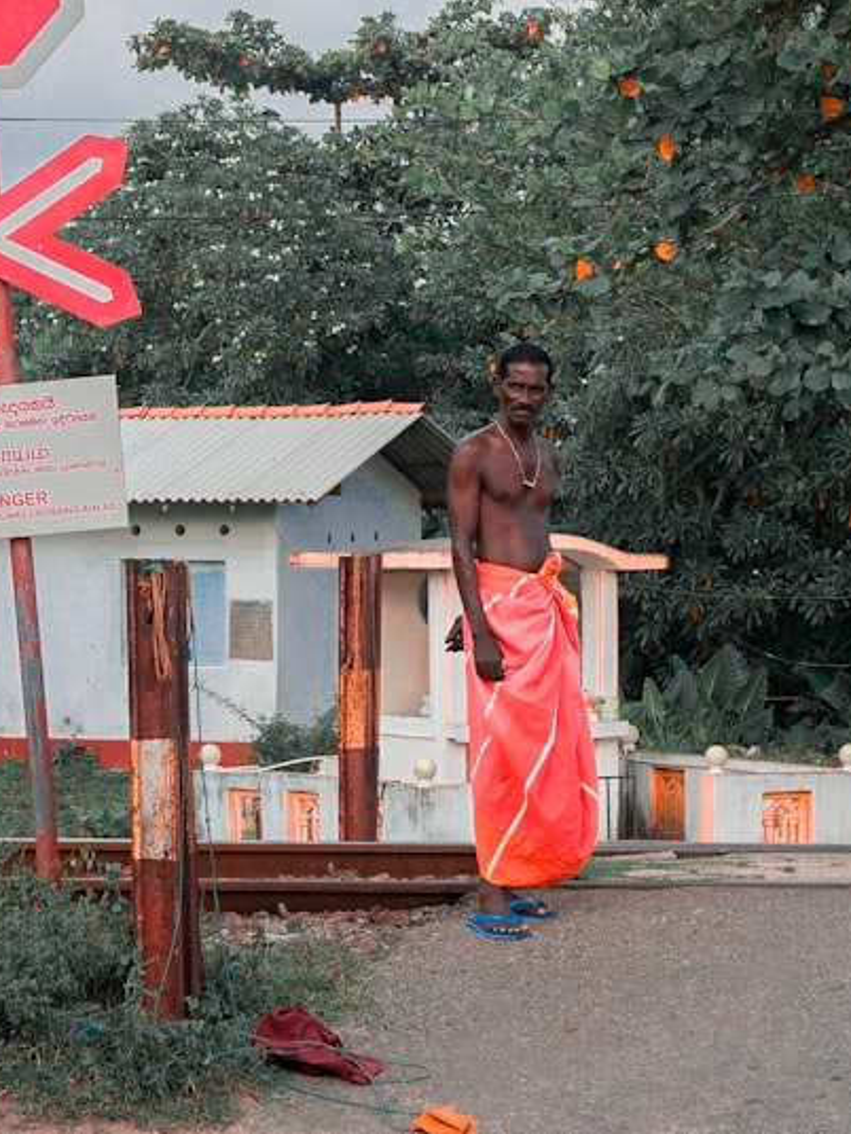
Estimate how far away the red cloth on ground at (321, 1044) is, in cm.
625.0
